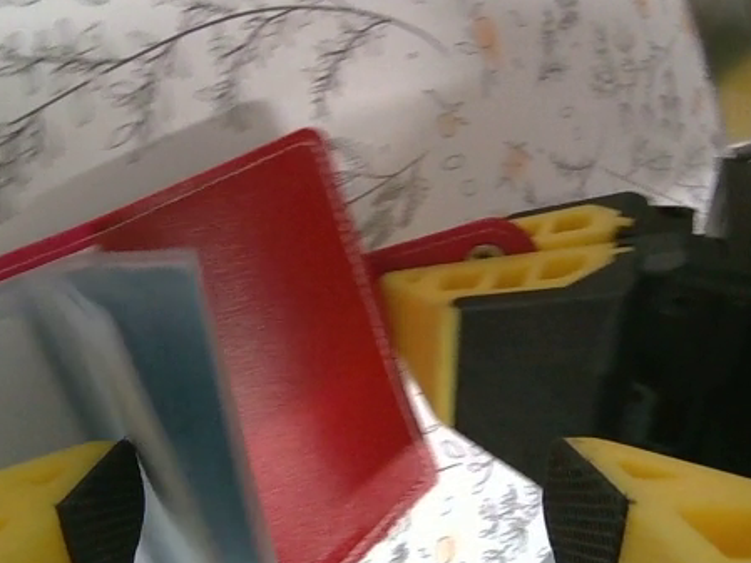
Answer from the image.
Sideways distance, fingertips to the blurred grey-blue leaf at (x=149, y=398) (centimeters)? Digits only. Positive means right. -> -3.4
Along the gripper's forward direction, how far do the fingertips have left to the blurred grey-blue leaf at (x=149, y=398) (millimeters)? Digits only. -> 23
